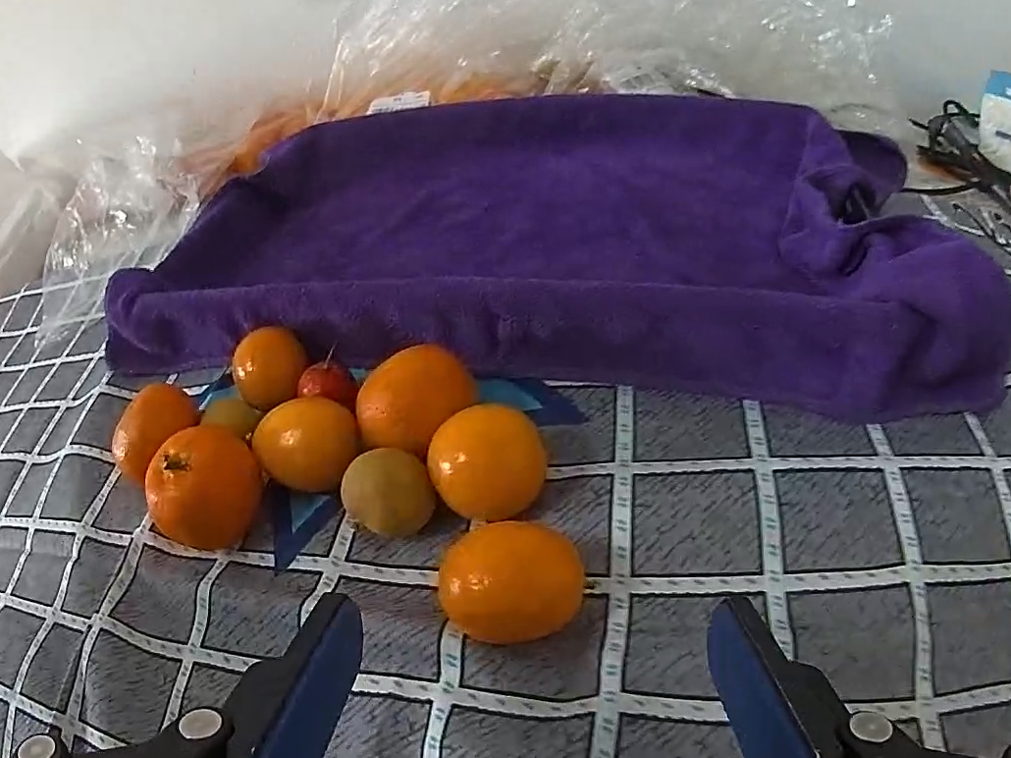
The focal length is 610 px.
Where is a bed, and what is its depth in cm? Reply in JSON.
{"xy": [966, 566], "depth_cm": 14.1}
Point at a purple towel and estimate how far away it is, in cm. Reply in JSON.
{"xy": [573, 242], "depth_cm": 26.4}
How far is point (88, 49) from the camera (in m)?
0.402
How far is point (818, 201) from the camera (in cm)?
21.0
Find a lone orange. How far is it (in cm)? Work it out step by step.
Location: (511, 580)
Edges: (438, 583), (586, 583)
Apparent size = 586 - 438 = 148 px
True size: about 3.7 cm
Depth = focal length * true size / apparent size = 610 * 3.7 / 148 = 15.2 cm
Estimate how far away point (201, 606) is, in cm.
16.8
